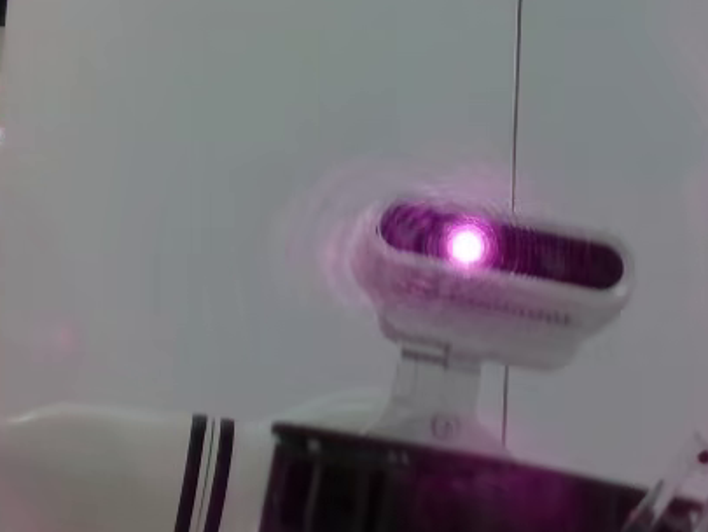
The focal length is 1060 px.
The scene depth at pixel <338, 224> is 72 cm.
Pixel <507, 487> is at a depth of 38 cm.
Pixel <18, 6> is at a depth of 76 cm.
From pixel <338, 224> to pixel <135, 51> it is 19 cm.
The distance from the camera to pixel <355, 312> comes out to 71 cm.
Pixel <701, 55> sits 71 cm from the camera.
